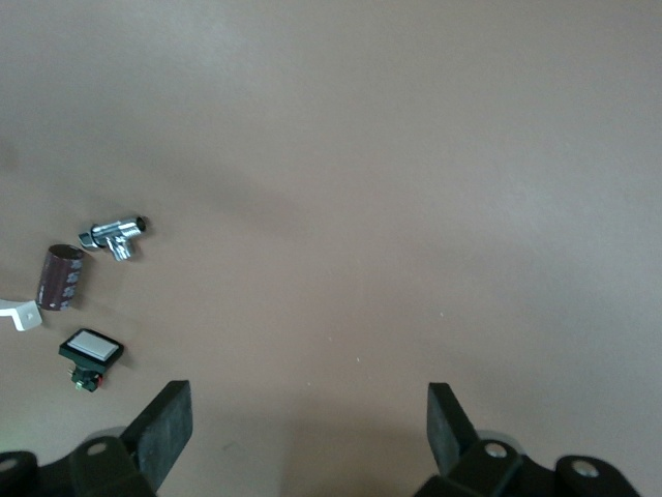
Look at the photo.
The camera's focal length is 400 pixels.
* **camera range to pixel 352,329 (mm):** 402
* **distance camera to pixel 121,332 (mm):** 422
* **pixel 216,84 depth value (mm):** 351
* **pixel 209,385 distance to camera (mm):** 431
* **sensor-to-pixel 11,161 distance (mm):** 382
